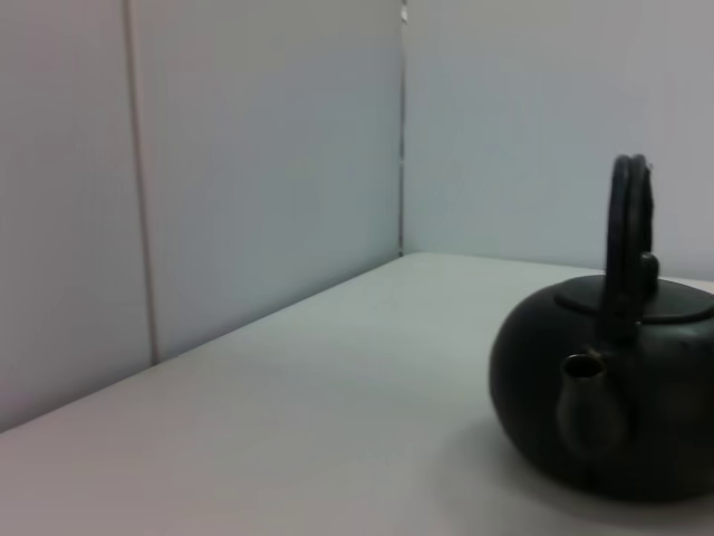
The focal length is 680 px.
Operator: What distance separates the point at (263, 38) from the camera? Answer in mm. Answer in JSON.
Robot: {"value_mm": 567}
Operator: Distance of the teapot at (608, 391) from the lens? Answer in mm. Answer in JSON.
Robot: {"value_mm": 267}
Operator: Report the depth value at the point at (322, 423). Answer in mm. Answer in JSON.
Robot: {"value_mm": 398}
Operator: What's the distance between the point at (636, 355) and the teapot at (608, 391)? Answer in mm. Answer in JSON.
Robot: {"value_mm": 30}
Operator: The point at (636, 355) nearer to the lens than the point at (192, 40)? Answer in JSON.
Robot: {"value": true}
Operator: Distance between the point at (263, 38) and the point at (396, 474) please
Answer in mm. Answer in JSON.
Robot: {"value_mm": 382}
Operator: How far is the point at (322, 423) from the point at (392, 314)? Answer in mm. Answer in JSON.
Robot: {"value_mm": 210}
